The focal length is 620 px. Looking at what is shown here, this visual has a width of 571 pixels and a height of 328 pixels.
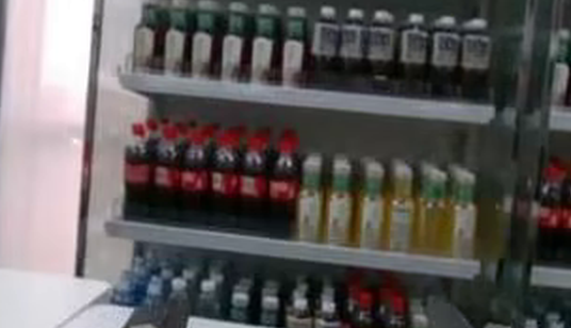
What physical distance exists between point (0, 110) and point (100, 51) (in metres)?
0.925

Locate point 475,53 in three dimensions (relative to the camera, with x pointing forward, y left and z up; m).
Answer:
(1.452, -0.445, 0.258)

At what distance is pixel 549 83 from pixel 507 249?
36.0cm

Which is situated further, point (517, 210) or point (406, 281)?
point (406, 281)

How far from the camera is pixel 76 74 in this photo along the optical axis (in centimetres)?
205.3

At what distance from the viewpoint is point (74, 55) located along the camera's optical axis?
6.755 ft

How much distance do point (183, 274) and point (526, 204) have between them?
2.645ft

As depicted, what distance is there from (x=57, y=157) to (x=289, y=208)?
1.026 m

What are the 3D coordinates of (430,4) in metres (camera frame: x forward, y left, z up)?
(1.628, -0.381, 0.418)

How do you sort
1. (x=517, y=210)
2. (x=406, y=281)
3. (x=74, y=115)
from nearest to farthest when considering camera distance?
(x=517, y=210), (x=406, y=281), (x=74, y=115)

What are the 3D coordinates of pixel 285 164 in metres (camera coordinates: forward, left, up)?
(1.447, 0.001, -0.002)

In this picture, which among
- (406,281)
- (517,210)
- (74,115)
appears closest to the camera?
(517,210)

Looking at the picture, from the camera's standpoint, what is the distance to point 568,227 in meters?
1.426

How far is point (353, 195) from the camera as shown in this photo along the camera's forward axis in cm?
147.1

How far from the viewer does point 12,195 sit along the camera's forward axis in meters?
2.123

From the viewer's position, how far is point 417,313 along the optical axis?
149.4cm

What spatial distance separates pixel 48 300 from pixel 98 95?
76.6cm

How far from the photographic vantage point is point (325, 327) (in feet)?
4.723

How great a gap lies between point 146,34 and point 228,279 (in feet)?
2.084

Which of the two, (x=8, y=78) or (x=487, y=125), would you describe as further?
(x=8, y=78)

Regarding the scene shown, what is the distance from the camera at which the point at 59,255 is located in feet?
6.966

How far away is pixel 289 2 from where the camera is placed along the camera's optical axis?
165.8cm

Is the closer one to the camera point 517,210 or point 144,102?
point 517,210
